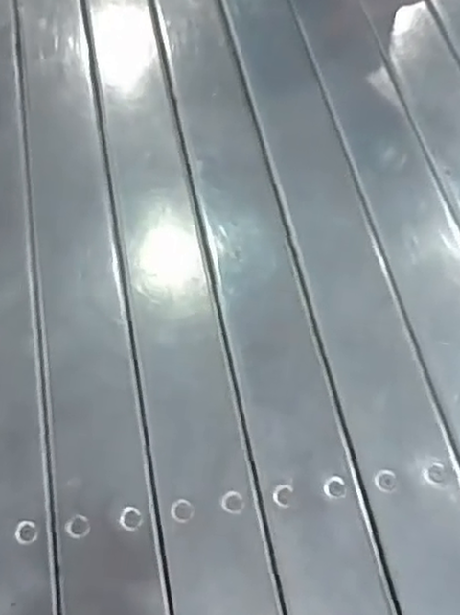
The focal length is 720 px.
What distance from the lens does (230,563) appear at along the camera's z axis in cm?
64.5

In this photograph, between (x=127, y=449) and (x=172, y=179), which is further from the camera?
(x=172, y=179)

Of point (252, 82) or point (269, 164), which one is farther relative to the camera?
point (252, 82)

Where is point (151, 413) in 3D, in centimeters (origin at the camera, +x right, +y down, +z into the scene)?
(-8.0, 10.9, 72.3)

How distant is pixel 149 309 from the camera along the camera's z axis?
0.801 m

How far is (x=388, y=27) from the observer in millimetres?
1119

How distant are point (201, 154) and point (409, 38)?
0.387 metres

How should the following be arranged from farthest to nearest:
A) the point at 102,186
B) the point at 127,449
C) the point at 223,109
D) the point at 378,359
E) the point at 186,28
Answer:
the point at 186,28
the point at 223,109
the point at 102,186
the point at 378,359
the point at 127,449

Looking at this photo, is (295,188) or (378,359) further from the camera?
(295,188)

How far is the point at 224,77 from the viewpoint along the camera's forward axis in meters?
1.043

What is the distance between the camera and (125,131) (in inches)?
38.04

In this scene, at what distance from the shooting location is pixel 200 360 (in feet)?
2.498

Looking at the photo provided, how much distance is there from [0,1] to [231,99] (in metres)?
0.416

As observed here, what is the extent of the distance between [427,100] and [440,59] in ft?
0.332

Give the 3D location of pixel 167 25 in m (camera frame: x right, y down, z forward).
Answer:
(-0.096, -0.418, 1.105)

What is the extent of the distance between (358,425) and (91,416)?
274 millimetres

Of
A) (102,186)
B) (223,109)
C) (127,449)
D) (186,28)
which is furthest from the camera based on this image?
(186,28)

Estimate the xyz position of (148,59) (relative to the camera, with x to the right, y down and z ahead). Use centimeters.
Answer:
(-12.0, -35.3, 105.8)

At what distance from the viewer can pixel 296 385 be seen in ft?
2.494

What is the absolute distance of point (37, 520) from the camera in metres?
0.652

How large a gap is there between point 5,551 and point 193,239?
1.365 feet

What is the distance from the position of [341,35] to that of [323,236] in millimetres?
386

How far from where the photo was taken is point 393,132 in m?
0.990
